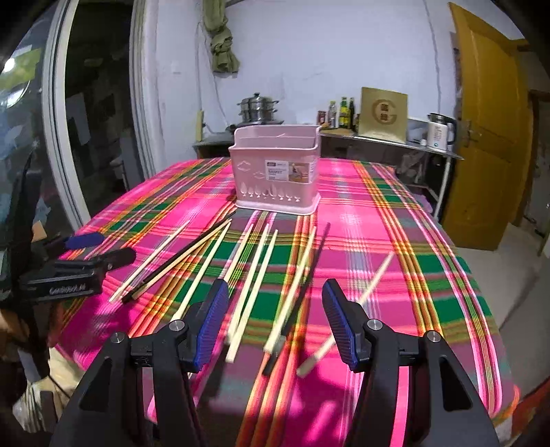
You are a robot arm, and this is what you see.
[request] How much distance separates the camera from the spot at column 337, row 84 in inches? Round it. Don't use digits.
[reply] fifty inches
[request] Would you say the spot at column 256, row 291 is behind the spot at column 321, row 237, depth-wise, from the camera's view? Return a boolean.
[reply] false
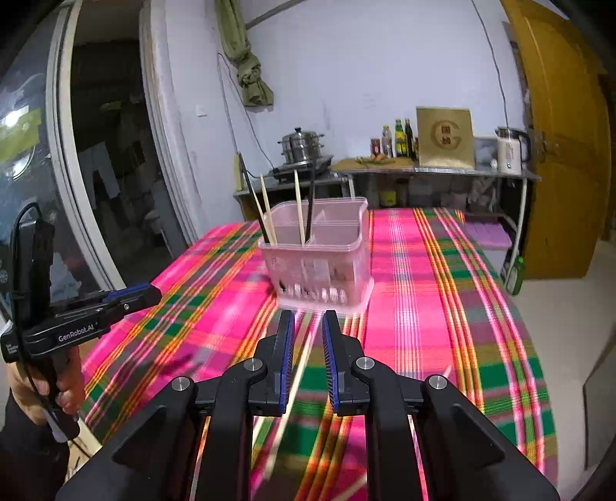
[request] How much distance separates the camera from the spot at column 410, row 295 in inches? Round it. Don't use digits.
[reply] thirteen inches
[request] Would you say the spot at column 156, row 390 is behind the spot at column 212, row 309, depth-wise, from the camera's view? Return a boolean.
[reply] false
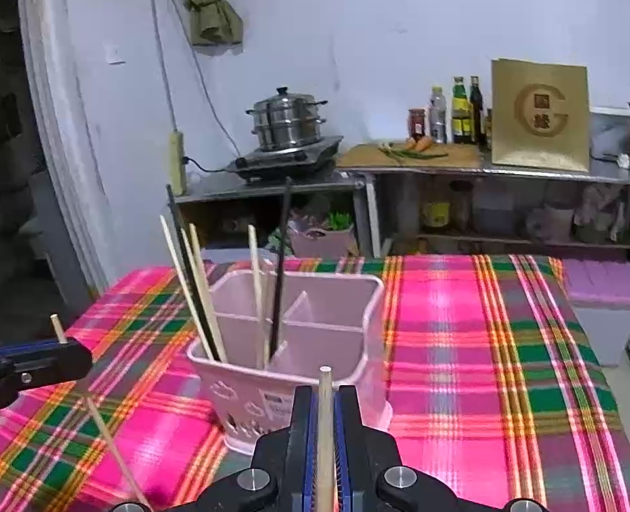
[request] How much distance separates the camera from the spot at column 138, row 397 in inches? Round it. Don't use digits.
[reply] seventeen inches
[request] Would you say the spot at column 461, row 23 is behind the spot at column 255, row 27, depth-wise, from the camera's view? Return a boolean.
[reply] false
